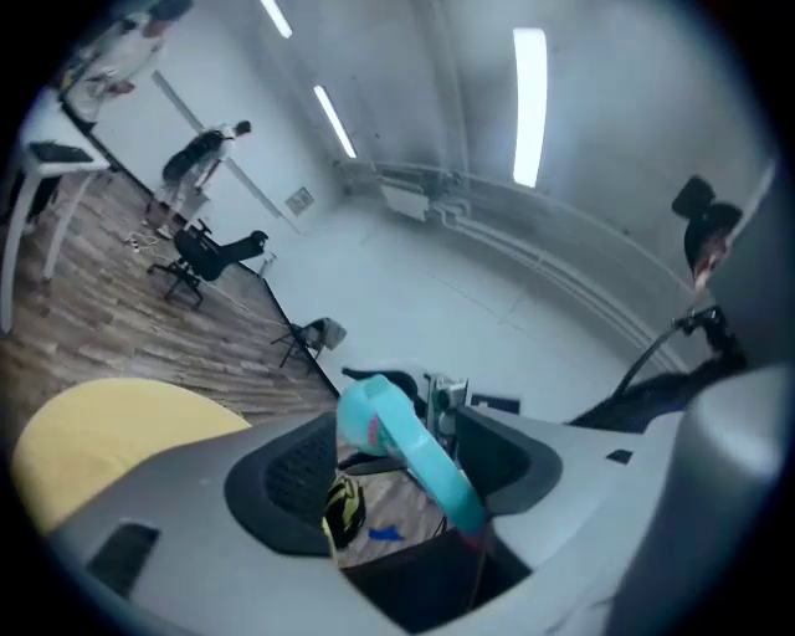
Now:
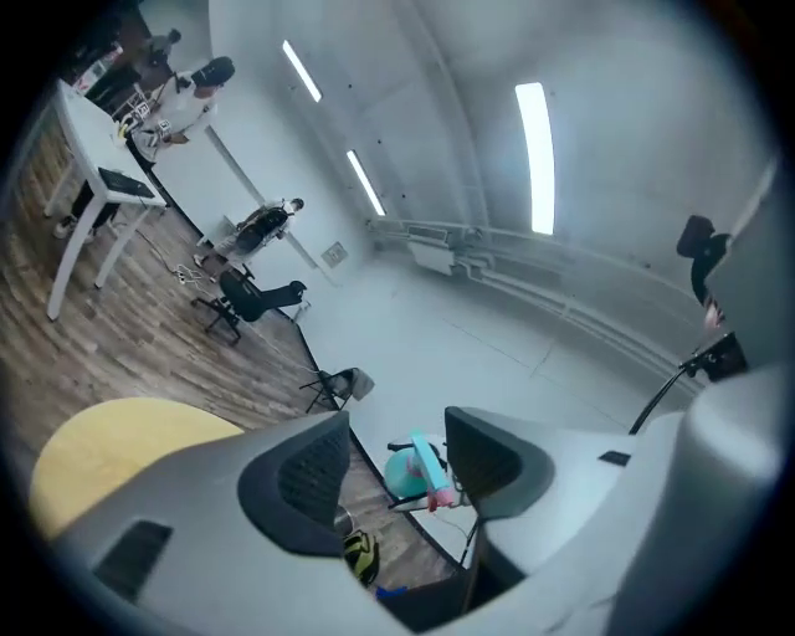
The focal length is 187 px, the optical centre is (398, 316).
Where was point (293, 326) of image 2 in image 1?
[259, 280]
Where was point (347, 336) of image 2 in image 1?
[316, 286]
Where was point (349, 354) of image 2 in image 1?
[318, 302]
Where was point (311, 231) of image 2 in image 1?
[273, 176]
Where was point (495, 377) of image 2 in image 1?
[465, 325]
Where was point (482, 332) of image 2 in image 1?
[454, 281]
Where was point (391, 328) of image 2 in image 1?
[362, 277]
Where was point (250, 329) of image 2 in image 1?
[212, 289]
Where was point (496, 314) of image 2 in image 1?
[469, 264]
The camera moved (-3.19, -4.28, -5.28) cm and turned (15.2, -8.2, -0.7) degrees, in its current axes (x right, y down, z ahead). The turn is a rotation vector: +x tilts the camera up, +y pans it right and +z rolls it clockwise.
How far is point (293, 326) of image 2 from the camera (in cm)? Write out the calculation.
Same point in image 1: (259, 280)
Lens distortion: too large to triangulate
Estimated depth: about 478.4 cm
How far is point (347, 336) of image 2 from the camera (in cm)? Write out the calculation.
Same point in image 1: (316, 286)
Lens distortion: small
Without the rotation = (316, 286) rotated by (-15.2, 8.2, 0.7) degrees = (347, 335)
Shift in y = 335 - 336 = -1 px, too small to triangulate
Estimated depth: about 396.7 cm
